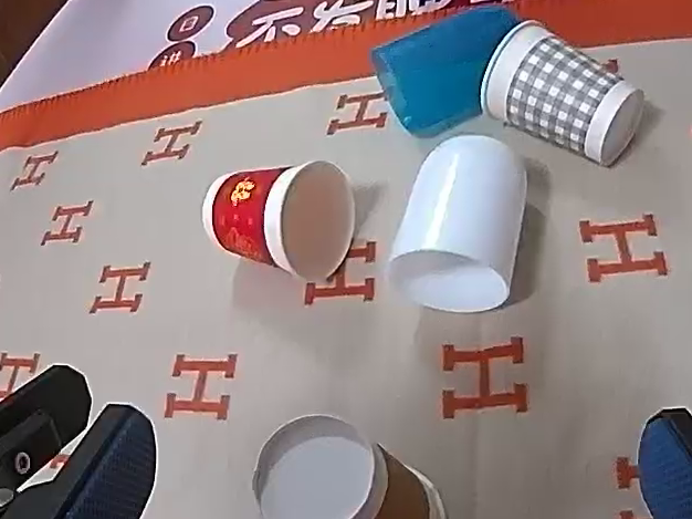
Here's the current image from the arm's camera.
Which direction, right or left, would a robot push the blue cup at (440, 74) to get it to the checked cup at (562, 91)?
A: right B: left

A

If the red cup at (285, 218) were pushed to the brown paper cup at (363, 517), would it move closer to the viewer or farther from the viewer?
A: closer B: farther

A

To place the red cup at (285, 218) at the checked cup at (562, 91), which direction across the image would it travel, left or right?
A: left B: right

B

